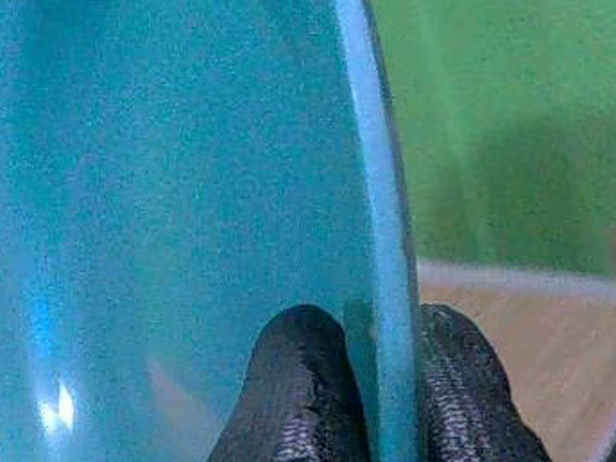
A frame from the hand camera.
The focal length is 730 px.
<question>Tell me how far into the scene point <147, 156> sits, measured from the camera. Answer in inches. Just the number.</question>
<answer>6.2</answer>
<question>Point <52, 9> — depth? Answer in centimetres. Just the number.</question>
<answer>17.6</answer>
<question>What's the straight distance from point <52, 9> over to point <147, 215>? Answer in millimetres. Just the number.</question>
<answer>57</answer>
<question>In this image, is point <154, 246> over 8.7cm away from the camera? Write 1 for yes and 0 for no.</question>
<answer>1</answer>
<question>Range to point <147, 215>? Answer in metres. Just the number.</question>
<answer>0.163</answer>
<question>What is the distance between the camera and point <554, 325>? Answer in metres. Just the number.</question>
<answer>0.289</answer>
